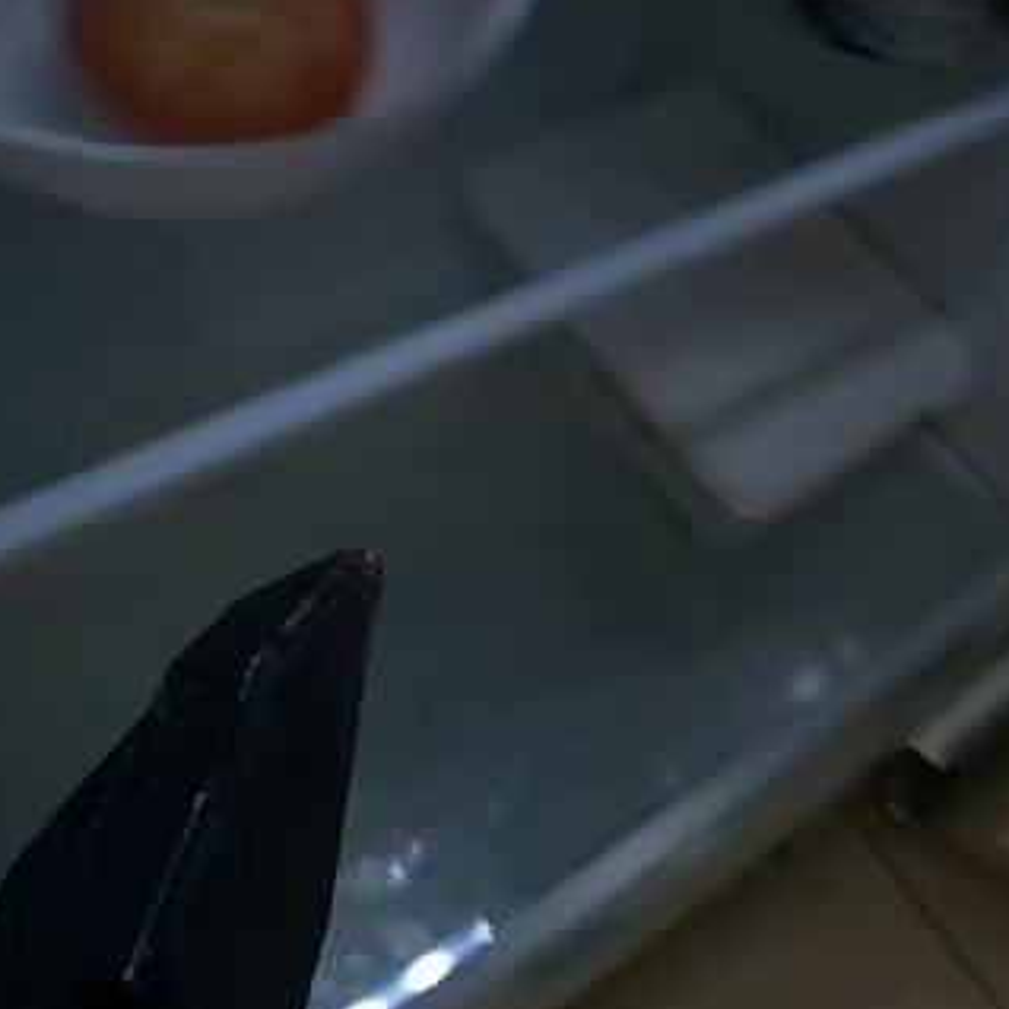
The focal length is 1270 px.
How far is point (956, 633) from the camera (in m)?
0.524
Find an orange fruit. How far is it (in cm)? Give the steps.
Location: (217, 1)
Opposite edges: (68, 3), (369, 3)
Apparent span = 369 - 68 = 301 px
Real span ≈ 6.4 cm
Depth = focal length × real span / apparent span = 1270 × 6.4 / 301 = 27.0 cm
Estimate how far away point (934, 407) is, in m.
0.521
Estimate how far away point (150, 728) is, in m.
0.079
